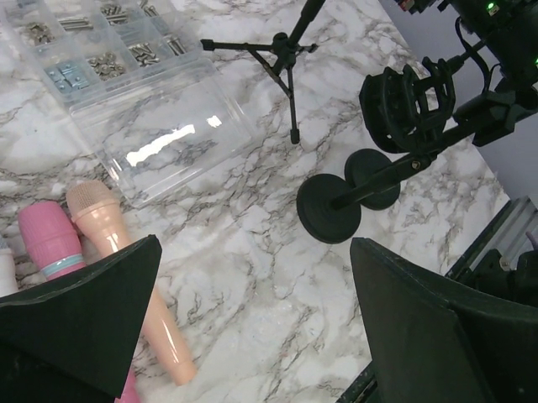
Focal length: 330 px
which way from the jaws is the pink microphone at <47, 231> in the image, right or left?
left

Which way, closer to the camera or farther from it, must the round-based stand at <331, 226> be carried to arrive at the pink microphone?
closer

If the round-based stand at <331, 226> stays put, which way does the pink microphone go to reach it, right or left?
right

